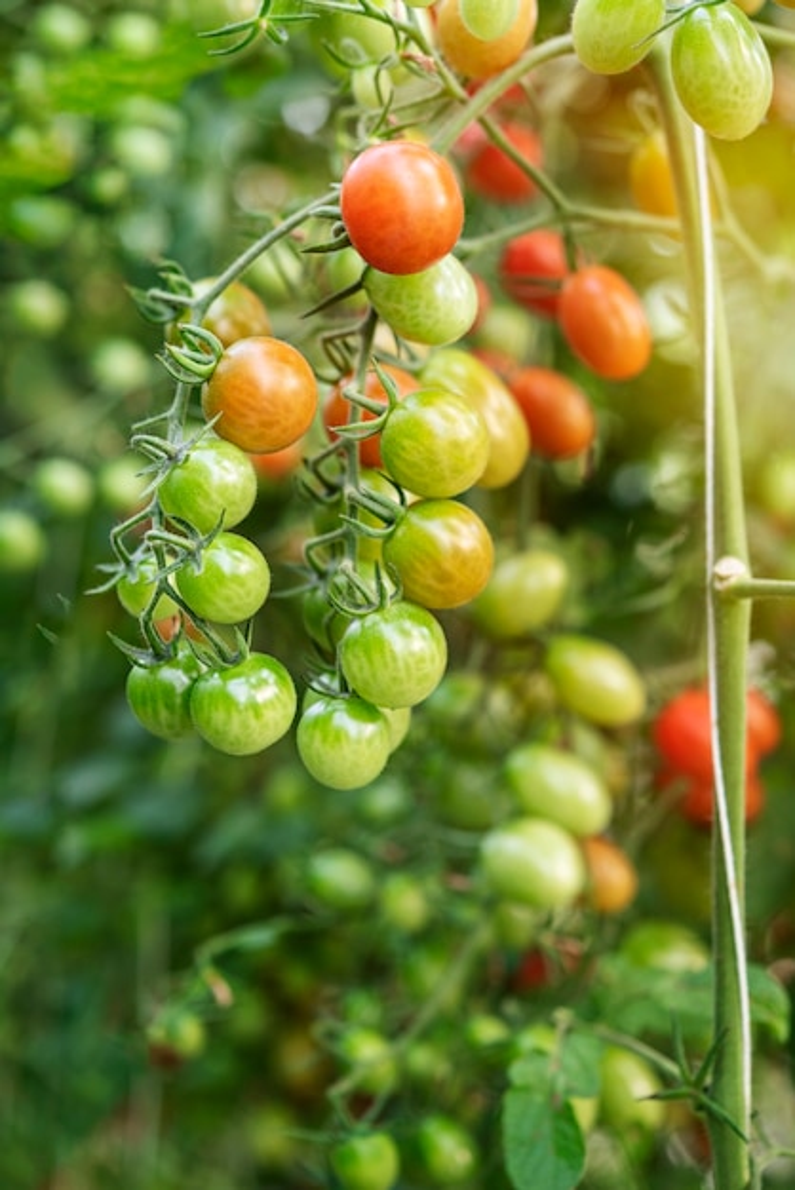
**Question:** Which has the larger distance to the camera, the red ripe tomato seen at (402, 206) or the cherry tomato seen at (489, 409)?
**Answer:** cherry tomato

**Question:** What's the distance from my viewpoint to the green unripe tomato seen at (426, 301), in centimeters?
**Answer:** 44.4

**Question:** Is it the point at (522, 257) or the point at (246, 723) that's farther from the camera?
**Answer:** point at (522, 257)

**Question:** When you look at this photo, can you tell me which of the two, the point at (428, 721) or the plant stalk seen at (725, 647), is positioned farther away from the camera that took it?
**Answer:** point at (428, 721)

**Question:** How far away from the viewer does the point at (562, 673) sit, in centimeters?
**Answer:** 64.2

